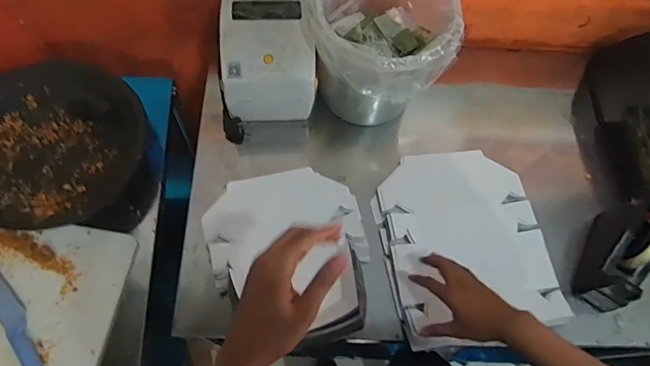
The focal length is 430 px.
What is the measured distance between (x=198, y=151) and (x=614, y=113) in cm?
88.0

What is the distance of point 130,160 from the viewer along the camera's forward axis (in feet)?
2.568

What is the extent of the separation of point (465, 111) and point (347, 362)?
34.38 inches

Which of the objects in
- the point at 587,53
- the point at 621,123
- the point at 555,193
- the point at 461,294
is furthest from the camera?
the point at 555,193

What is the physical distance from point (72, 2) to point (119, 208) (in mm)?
498

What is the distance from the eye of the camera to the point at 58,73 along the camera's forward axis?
83.4 centimetres

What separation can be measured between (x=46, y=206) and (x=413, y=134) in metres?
1.084

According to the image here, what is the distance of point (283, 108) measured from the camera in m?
0.852

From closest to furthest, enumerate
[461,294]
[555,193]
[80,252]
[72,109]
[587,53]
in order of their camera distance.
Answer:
[461,294]
[80,252]
[72,109]
[587,53]
[555,193]

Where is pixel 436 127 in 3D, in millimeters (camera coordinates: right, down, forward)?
(360, -179, 1407)

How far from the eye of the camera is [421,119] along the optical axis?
4.576ft

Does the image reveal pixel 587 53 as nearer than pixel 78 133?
No

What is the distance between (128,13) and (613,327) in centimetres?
117.6

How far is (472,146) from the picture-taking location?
145.3 centimetres

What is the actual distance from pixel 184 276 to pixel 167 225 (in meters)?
0.106

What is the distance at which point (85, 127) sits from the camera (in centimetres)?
80.4

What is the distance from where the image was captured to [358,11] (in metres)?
0.883

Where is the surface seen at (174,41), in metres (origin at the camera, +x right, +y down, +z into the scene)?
(-0.372, -0.349, 1.054)

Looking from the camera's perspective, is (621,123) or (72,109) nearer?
(72,109)

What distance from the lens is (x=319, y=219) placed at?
776 mm

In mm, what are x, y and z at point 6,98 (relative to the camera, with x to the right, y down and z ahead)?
(-612, -162, 804)

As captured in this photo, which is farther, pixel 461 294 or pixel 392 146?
pixel 392 146

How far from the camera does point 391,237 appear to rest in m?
0.811
